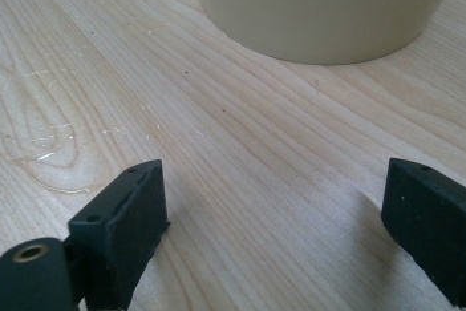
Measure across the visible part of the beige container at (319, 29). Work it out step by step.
Real span ≈ 9.7 cm
Edges: (222, 29), (421, 29)
Span in the image = 421 − 222 = 199 px
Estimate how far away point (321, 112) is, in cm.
12.6
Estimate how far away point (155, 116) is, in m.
0.125
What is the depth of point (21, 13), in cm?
16.0
